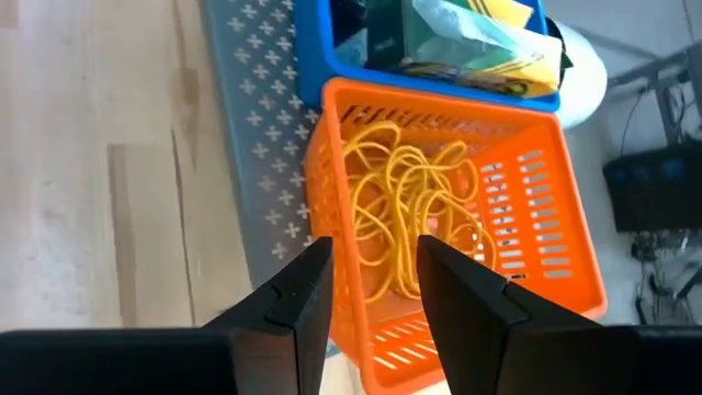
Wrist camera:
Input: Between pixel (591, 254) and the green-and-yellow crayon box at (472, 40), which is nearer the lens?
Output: green-and-yellow crayon box at (472, 40)
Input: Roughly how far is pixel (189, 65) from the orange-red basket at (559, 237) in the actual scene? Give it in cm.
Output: 29.7
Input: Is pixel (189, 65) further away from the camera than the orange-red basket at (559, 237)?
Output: Yep.
